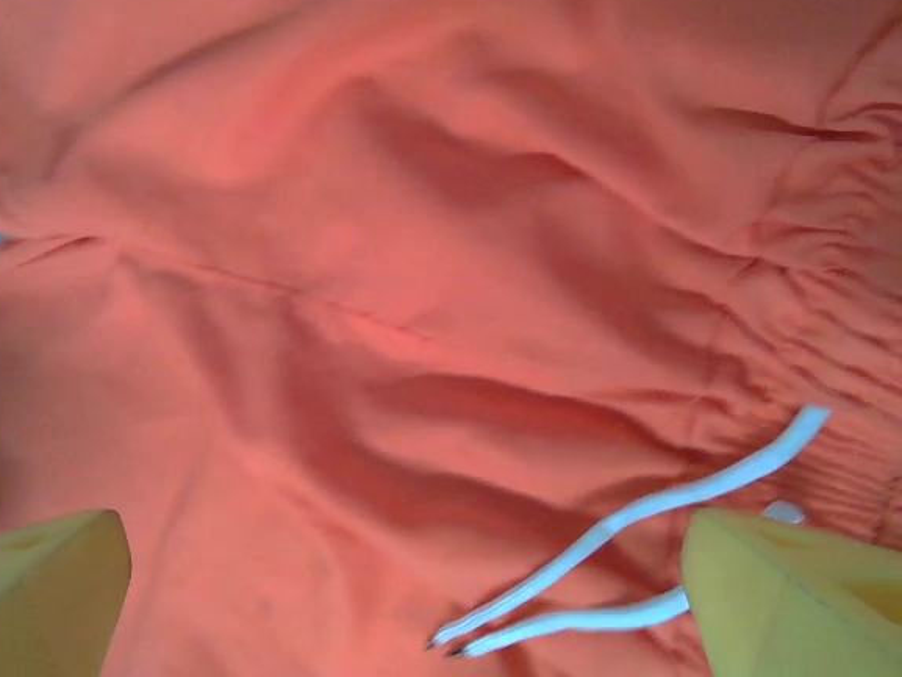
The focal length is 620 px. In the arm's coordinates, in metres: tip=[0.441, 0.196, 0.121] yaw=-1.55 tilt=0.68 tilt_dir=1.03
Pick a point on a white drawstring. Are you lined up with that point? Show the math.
White drawstring: at (615, 526)
Spot straight below the gripper: (606, 394)
Gap right in the picture ≈ 0.005 m
Gap up in the picture ≈ -0.037 m
Picture right, in the arm's axes = (cos(yaw), sin(yaw)) = (cos(-1.55), sin(-1.55)) = (0.021, -1.000)
Picture up, in the arm's axes = (-sin(yaw), cos(yaw)) = (1.000, 0.021)
Move = gap right × picture right + gap up × picture up = 0.005 × (0.021, -1.000) + (-0.037) × (1.000, 0.021) = (-0.037, -0.006) m
Target = tip + move = (0.441, 0.196) + (-0.037, -0.006) = (0.404, 0.190) m
Distance to move = √((-0.037)² + (-0.006)²) = 0.037 m
Lined up (within 0.02 m)? 0.037 ≥ 0.02, so no
